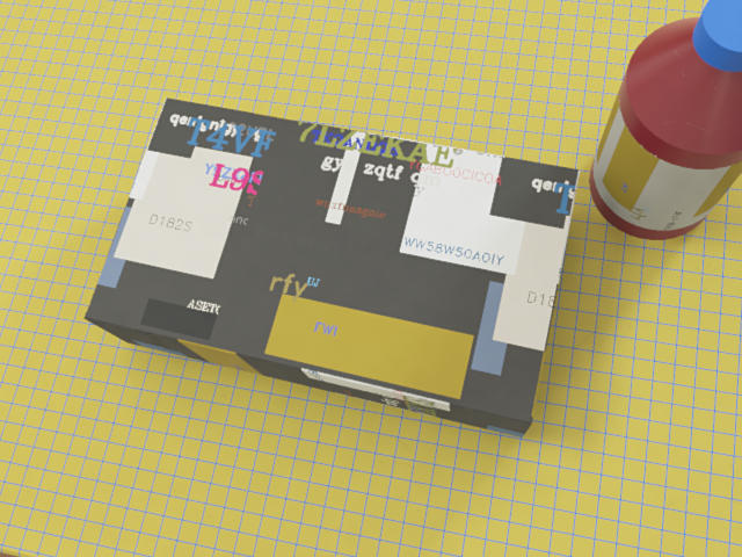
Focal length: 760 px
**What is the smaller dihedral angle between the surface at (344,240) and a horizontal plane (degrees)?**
0 degrees

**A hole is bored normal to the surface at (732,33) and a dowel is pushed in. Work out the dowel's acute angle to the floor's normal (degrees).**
0 degrees

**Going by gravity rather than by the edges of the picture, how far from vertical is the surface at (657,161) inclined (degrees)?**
1 degree

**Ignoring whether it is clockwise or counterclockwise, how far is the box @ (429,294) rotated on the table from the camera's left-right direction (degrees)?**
14 degrees

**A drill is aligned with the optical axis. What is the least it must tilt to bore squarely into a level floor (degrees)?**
19 degrees

